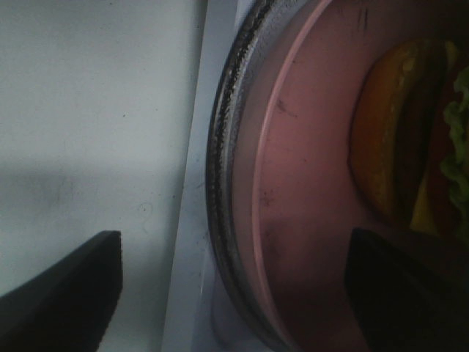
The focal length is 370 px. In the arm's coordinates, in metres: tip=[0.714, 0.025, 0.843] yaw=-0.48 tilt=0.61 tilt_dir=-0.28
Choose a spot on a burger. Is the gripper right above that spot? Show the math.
Burger: at (409, 155)
Where the gripper would land: (135, 186)
Gap right in the picture ~ 0.111 m
Gap up in the picture ~ 0.019 m
Picture right, in the arm's axes = (cos(yaw), sin(yaw)) = (cos(-0.48), sin(-0.48)) = (0.887, -0.462)
Picture up, in the arm's axes = (-sin(yaw), cos(yaw)) = (0.462, 0.887)
Move = gap right * picture right + gap up * picture up = 0.111 * (0.887, -0.462) + 0.019 * (0.462, 0.887) = (0.107, -0.034) m
Goal = tip + move = (0.714, 0.025) + (0.107, -0.034) = (0.821, -0.009) m
Distance to move = sqrt(0.107**2 + (-0.034)**2) = 0.112 m
Lined up (within 0.02 m)? 0.112 >= 0.02, so no
